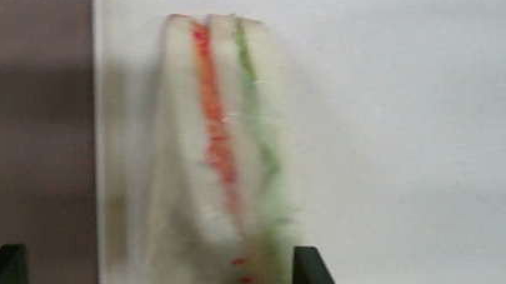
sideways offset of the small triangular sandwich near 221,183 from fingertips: Right: 2.1 cm
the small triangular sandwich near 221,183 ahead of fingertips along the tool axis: 2.2 cm
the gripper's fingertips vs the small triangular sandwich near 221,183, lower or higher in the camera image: Lower
